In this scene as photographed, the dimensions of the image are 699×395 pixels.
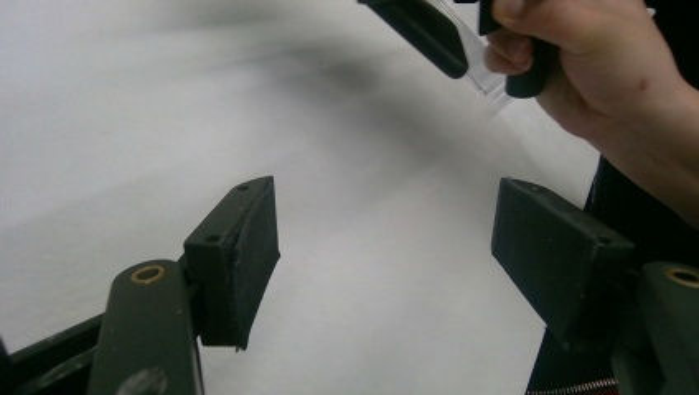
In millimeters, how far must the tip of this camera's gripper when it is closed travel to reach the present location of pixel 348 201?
101

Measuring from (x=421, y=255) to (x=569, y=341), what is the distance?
0.145 m

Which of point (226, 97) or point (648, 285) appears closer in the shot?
point (648, 285)

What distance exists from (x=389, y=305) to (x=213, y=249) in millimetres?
144

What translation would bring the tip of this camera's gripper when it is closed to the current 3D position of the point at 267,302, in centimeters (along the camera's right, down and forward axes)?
(-4.7, 4.5, 5.0)

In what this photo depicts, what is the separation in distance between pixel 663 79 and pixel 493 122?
161mm

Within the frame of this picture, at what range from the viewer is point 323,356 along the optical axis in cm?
16.3

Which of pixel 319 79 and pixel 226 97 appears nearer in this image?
pixel 226 97

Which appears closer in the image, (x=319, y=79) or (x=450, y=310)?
(x=450, y=310)

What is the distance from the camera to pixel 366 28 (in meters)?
0.314

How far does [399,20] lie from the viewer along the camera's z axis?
0.181 meters

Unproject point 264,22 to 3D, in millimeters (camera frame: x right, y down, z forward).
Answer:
(-59, -123, 249)

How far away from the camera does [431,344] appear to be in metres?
0.195

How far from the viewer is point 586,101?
0.731ft

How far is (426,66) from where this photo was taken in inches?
13.27

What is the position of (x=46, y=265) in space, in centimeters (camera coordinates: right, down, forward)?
(-10.9, 2.5, 12.8)

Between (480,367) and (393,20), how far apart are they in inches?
7.77

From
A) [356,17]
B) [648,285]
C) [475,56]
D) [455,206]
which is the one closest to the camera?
[648,285]

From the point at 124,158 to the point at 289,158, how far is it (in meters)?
0.081

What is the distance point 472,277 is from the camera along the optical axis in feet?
0.775

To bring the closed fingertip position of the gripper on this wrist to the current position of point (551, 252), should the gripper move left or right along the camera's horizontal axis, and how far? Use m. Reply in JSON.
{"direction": "right", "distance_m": 0.037}

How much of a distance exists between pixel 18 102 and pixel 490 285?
0.270 m

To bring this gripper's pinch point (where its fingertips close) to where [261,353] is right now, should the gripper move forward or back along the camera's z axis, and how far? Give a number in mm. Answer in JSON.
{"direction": "forward", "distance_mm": 39}

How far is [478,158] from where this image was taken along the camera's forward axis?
0.309m

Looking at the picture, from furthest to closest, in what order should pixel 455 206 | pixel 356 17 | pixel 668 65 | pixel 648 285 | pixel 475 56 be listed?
pixel 475 56, pixel 356 17, pixel 455 206, pixel 668 65, pixel 648 285

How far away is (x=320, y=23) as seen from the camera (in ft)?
0.926

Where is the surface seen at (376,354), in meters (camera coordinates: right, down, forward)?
(0.013, 0.078, 0.176)
